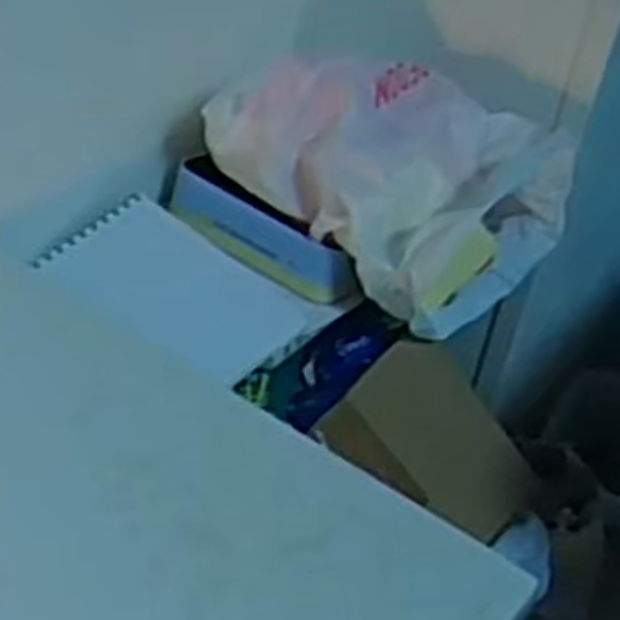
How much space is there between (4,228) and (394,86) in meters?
0.35

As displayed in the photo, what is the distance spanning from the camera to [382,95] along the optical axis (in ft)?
3.35

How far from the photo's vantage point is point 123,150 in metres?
1.07

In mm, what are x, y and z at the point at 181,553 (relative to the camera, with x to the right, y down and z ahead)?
(-79, 149, 724)

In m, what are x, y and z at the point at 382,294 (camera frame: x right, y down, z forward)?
(0.059, -0.012, 0.992)

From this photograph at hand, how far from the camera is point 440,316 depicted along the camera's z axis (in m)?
1.07

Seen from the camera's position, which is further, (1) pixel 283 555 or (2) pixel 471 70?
(2) pixel 471 70

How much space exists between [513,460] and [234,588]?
0.45 m

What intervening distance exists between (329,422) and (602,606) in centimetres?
48.0

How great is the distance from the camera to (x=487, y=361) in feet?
4.20

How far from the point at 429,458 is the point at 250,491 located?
0.32m

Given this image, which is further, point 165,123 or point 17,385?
point 165,123

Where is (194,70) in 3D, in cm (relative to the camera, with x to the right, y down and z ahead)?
(-10.5, -21.5, 108.8)

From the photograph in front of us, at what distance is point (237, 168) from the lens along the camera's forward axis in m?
1.05

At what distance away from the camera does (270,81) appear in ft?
3.25

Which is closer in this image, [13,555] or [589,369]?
[13,555]

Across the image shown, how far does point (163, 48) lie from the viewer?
41.81 inches

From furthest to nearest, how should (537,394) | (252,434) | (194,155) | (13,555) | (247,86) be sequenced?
(537,394) → (194,155) → (247,86) → (252,434) → (13,555)

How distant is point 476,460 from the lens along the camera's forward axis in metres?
1.07

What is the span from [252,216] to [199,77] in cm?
13.9

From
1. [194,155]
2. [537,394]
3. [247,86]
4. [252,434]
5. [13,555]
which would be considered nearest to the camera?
[13,555]

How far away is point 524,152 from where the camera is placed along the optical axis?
100.9cm

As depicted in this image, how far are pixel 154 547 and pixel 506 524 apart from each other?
0.44 meters
